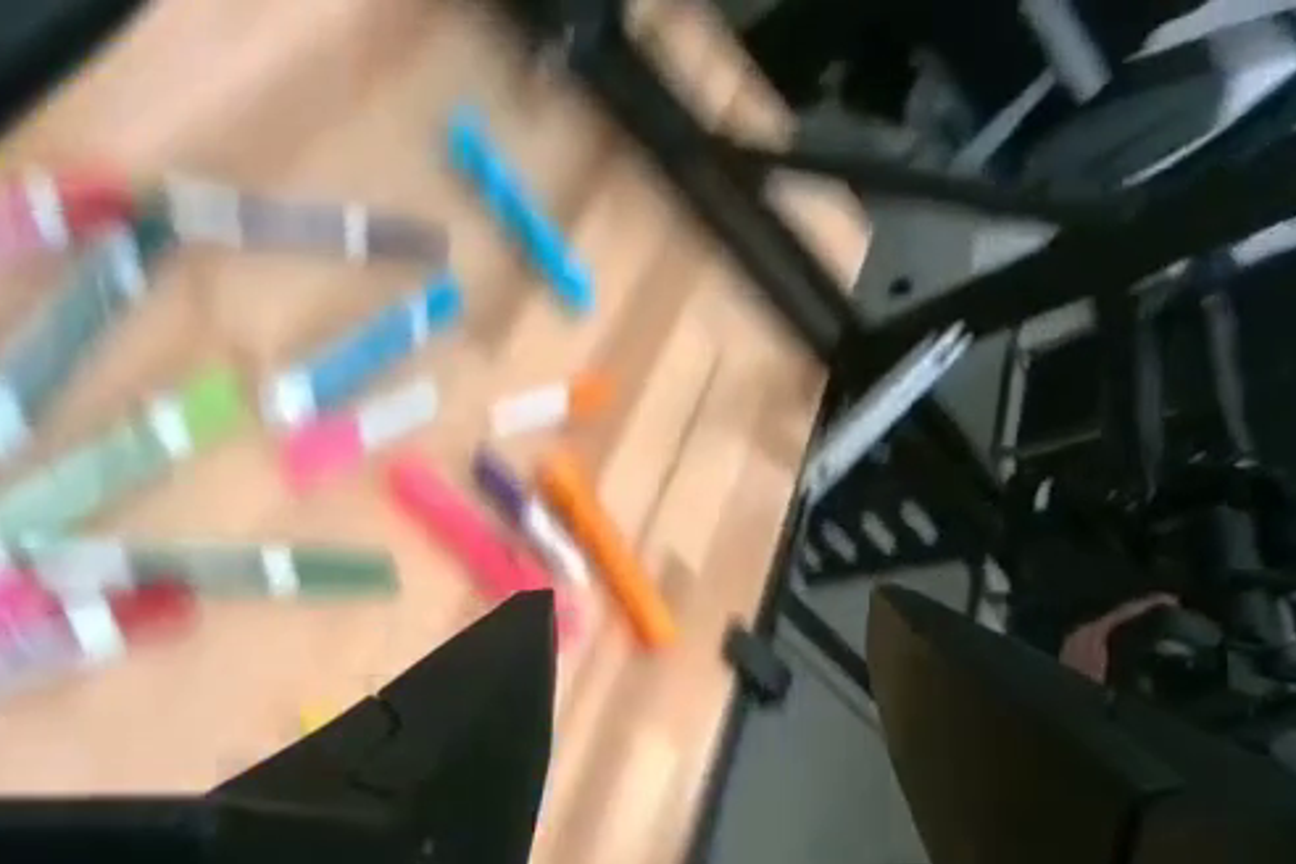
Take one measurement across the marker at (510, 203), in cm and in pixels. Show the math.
True size ≈ 12.7 cm
Edges: (451, 119), (585, 311)
Size in the image = √((585 − 451)² + (311 − 119)²) = 234 px
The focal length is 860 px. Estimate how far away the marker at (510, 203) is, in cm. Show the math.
Distance from the camera = focal length × true size / size in the image = 860 × 12.7 / 234 = 46.7 cm
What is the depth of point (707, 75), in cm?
65.1
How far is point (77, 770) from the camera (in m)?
0.293
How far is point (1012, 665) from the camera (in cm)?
8.2
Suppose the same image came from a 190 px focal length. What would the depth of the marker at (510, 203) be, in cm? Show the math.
Distance from the camera = focal length × true size / size in the image = 190 × 12.7 / 234 = 10.3 cm
